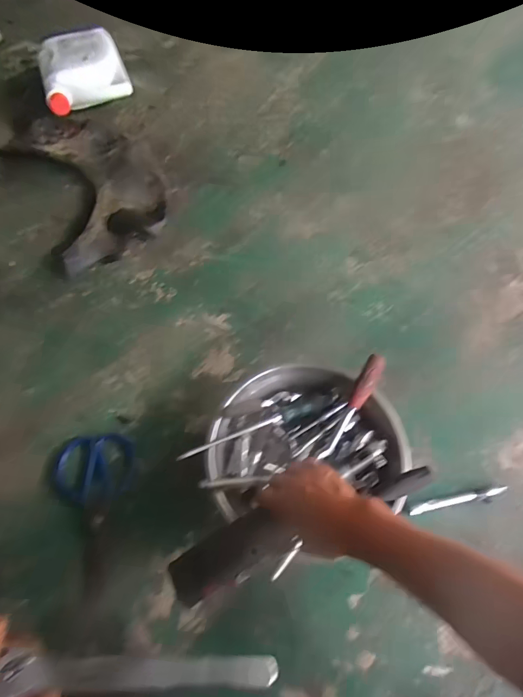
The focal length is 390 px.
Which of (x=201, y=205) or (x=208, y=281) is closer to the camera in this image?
(x=208, y=281)

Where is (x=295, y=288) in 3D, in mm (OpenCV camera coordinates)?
(68, -121, 771)

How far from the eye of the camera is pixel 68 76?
3.343 ft

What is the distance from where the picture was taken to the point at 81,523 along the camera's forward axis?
54.1 cm

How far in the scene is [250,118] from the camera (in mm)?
1023

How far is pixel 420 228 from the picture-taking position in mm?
859

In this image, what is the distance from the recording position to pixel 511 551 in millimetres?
526

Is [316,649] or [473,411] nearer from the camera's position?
[316,649]

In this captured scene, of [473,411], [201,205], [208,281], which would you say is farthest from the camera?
[201,205]

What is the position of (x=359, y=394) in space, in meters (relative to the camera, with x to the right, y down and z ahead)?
(0.144, 0.068, 0.569)

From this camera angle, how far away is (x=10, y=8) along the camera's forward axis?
1.255 m

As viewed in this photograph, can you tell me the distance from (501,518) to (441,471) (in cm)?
9.4

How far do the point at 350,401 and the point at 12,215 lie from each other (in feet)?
2.749

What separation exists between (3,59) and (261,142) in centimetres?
99.8

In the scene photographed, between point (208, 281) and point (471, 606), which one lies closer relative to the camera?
point (471, 606)

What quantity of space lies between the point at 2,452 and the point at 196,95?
102.7 cm

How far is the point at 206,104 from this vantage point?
106.7 centimetres

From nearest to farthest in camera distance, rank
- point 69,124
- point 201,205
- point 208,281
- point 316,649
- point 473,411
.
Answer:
point 316,649, point 473,411, point 208,281, point 201,205, point 69,124

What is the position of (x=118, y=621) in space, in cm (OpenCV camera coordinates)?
(-18.2, 34.7, 48.9)

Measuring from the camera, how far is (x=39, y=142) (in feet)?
3.270

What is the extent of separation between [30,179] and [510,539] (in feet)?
4.260

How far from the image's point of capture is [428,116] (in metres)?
1.036

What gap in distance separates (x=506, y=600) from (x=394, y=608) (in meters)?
0.301
